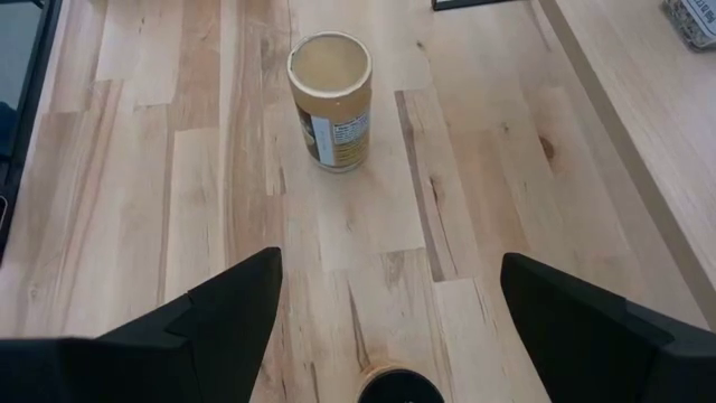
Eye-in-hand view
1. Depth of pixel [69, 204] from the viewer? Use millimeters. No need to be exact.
about 328 mm
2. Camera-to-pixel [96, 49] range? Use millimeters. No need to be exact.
about 394 mm
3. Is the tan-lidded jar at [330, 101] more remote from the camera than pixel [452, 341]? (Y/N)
N
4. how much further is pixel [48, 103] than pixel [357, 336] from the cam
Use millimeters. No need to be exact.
about 81 mm
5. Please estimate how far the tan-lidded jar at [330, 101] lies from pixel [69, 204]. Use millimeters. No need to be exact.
about 269 mm
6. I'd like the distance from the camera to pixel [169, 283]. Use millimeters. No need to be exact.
about 302 mm
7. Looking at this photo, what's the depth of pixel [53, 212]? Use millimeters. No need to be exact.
about 325 mm
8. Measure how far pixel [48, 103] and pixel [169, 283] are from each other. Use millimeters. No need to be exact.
about 242 mm
